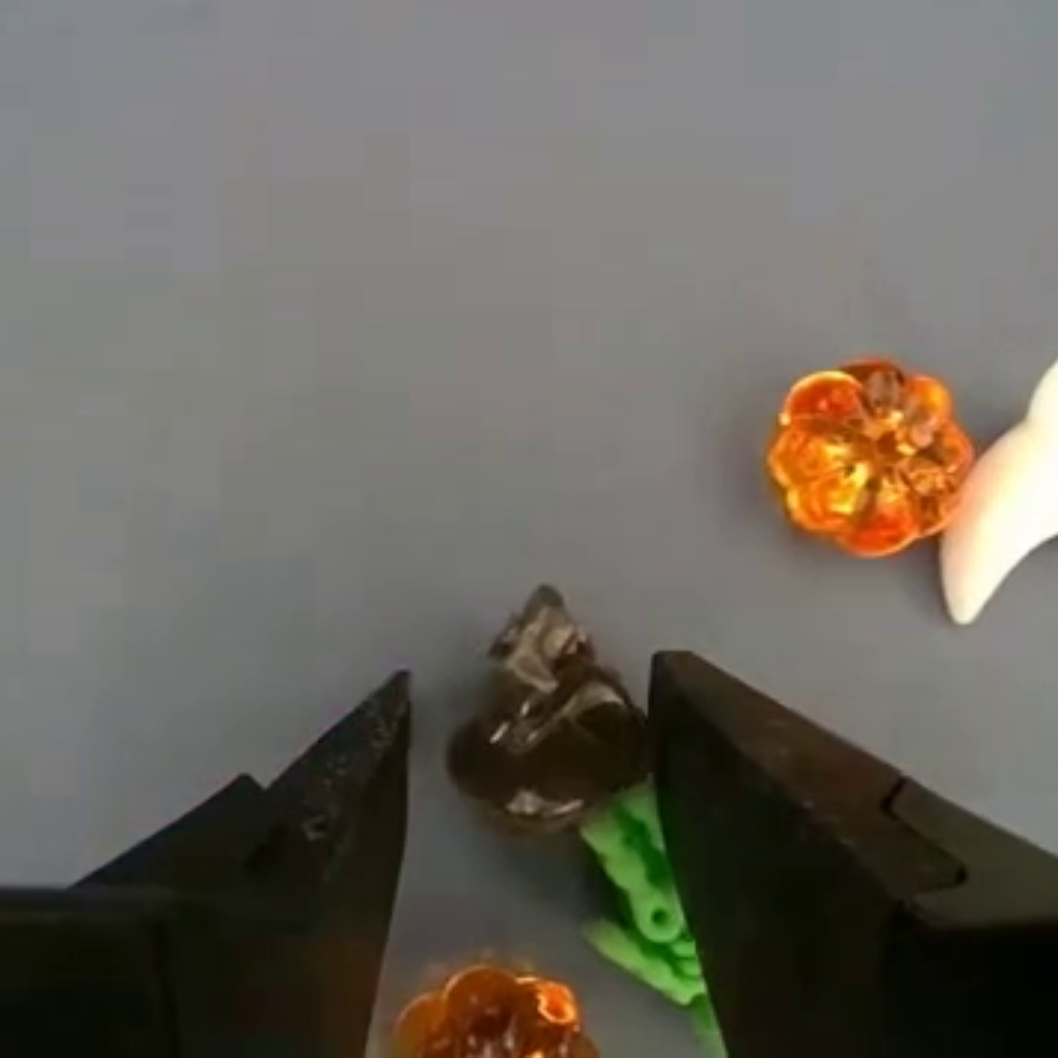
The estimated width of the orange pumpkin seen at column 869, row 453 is 23 mm.
